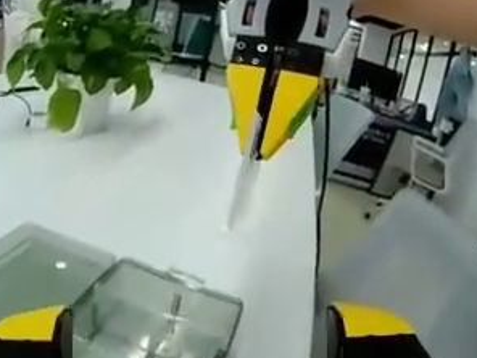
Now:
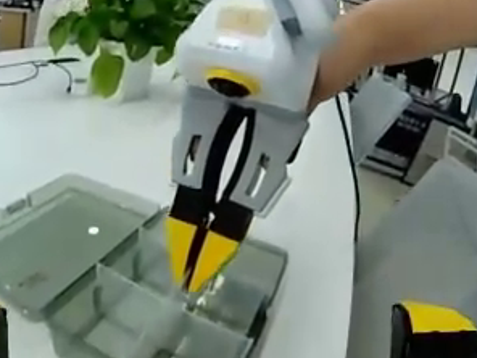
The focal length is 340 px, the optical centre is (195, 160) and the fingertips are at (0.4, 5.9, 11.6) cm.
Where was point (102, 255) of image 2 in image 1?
[68, 305]
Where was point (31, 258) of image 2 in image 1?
out of view
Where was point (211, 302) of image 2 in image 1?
[170, 351]
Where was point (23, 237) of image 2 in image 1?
out of view
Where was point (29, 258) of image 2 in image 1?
out of view
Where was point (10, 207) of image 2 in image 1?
out of view
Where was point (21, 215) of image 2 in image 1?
out of view
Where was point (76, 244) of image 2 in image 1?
[36, 299]
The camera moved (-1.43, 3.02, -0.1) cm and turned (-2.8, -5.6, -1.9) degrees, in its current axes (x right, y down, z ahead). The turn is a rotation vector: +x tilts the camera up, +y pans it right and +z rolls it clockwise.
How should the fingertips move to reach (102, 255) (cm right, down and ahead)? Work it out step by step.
In image 1: (68, 305)
Lens distortion: too large to triangulate
Depth by eye ≈ 25.1 cm
Right of the camera ≈ -7.3 cm
Down from the camera ≈ 7.4 cm
From the fingertips = (right, down, depth) - fingertips = (-7.3, 7.4, 25.1) - (0.4, 5.9, 11.6) = (-7.7, 1.5, 13.5) cm
Between the fingers? no
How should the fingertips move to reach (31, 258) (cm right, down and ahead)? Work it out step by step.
In image 1: out of view, so can't triangulate
Depth by eye ≈ 22.9 cm
Right of the camera ≈ -12.5 cm
Down from the camera ≈ 7.4 cm
From the fingertips = (right, down, depth) - fingertips = (-12.5, 7.4, 22.9) - (0.4, 5.9, 11.6) = (-12.9, 1.5, 11.3) cm
Between the fingers? no
